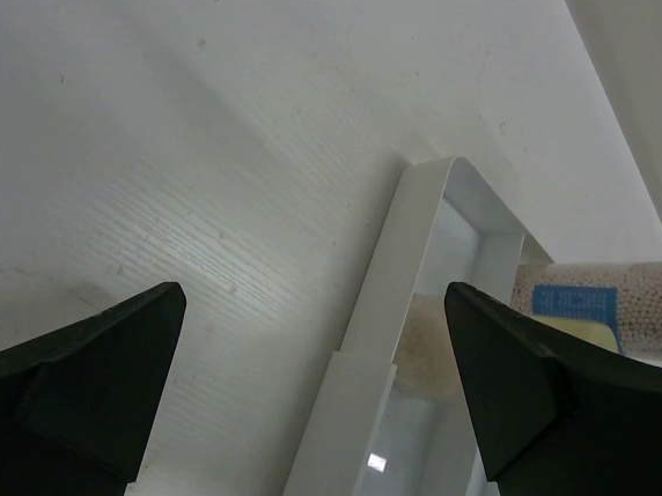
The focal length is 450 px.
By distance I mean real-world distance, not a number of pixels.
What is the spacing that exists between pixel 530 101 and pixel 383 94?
20.3cm

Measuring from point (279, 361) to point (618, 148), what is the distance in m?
0.549

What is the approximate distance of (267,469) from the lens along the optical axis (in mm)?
218

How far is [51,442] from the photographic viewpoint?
0.277ft

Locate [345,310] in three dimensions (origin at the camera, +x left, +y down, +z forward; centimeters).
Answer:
(-0.8, 3.5, 25.3)

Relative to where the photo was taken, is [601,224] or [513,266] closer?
[513,266]

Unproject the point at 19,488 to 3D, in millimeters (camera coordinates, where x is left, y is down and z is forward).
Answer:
(54, 42, 78)

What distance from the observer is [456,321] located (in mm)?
139

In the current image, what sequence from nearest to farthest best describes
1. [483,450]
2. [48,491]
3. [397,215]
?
[48,491]
[483,450]
[397,215]

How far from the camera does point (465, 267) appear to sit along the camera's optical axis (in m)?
0.328

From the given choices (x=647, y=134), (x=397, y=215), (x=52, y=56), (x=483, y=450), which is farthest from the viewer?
(x=647, y=134)

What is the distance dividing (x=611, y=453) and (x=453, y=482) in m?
0.241

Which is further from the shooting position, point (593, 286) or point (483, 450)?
point (593, 286)

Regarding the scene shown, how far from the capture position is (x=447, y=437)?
0.287 meters

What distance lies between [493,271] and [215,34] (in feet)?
0.781

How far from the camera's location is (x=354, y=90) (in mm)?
263

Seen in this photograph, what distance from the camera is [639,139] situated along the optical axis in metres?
0.610

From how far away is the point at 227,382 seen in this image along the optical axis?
205 mm

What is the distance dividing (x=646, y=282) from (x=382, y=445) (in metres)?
0.180

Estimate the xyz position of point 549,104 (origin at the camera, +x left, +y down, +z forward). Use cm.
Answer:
(-21.1, -13.9, 43.5)

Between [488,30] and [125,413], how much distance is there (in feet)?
1.248

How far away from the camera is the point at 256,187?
8.56 inches

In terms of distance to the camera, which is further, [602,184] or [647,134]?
[647,134]
